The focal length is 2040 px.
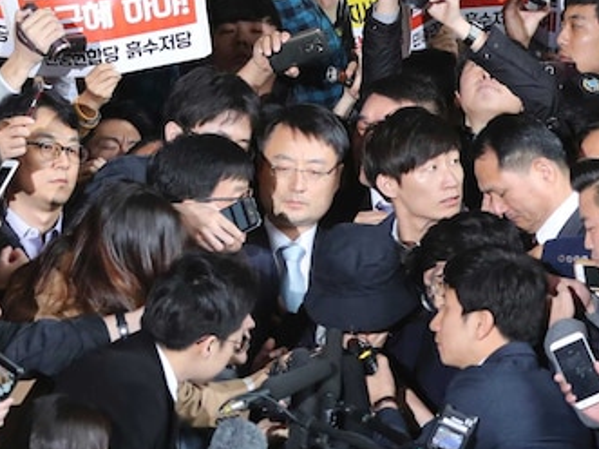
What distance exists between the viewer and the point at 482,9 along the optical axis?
25.3 ft

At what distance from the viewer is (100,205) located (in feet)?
18.0

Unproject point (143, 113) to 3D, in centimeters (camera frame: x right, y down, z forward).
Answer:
(-56, -40, 739)

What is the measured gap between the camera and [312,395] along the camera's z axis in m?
3.66

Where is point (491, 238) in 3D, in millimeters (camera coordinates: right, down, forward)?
(494, 35, 5239)

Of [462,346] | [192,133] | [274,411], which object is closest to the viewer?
[274,411]

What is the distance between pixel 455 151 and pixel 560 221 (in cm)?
36

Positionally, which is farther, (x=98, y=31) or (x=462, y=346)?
(x=98, y=31)

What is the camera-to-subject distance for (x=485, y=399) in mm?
4796

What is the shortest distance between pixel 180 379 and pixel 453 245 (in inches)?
31.7

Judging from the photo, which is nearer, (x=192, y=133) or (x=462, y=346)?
(x=462, y=346)

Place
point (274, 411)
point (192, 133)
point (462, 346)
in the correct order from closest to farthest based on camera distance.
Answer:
point (274, 411)
point (462, 346)
point (192, 133)

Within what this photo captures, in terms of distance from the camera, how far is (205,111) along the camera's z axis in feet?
20.5

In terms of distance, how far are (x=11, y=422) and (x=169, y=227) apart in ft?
2.47

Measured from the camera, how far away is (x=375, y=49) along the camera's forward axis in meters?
7.10

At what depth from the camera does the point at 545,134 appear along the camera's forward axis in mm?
5813

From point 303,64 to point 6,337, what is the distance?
1957 millimetres

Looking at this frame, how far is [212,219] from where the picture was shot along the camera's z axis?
5.66 meters

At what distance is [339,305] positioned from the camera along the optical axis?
218 inches

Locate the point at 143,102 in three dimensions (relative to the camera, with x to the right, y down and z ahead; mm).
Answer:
(-576, -452, 7590)

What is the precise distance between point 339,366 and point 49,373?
1.72m

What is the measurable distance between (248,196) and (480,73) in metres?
1.32
